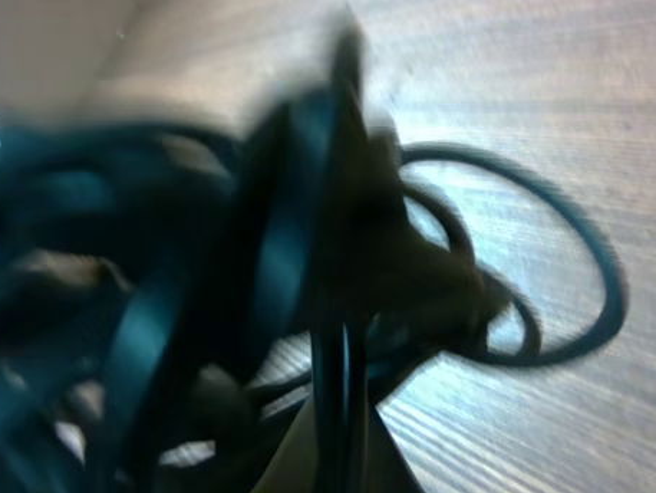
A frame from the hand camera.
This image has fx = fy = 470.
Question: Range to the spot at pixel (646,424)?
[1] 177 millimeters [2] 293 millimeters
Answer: [1] 177 millimeters

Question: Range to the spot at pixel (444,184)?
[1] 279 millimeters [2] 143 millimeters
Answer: [1] 279 millimeters

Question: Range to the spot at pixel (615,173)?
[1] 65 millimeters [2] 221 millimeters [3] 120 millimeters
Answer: [2] 221 millimeters

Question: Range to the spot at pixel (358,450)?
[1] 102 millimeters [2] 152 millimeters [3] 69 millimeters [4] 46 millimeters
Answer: [3] 69 millimeters

